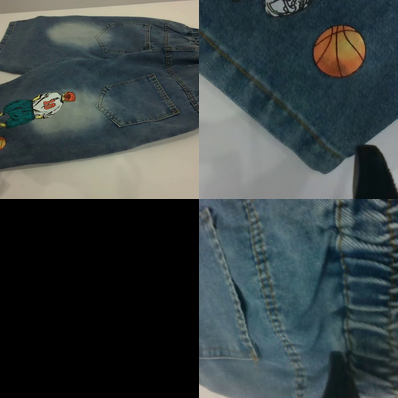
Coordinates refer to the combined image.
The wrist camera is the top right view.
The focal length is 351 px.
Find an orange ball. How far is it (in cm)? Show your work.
Position in the image: (340, 51)
Endpoints: (321, 70), (358, 33)
Span in the image = √((358 - 321)² + (70 - 33)²) = 52 px
Actual span ≈ 2.8 cm
Distance from the camera = focal length × actual span / span in the image = 351 × 2.8 / 52 = 18.9 cm
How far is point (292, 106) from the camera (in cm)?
19.7
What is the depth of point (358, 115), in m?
0.202
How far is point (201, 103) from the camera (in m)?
0.193
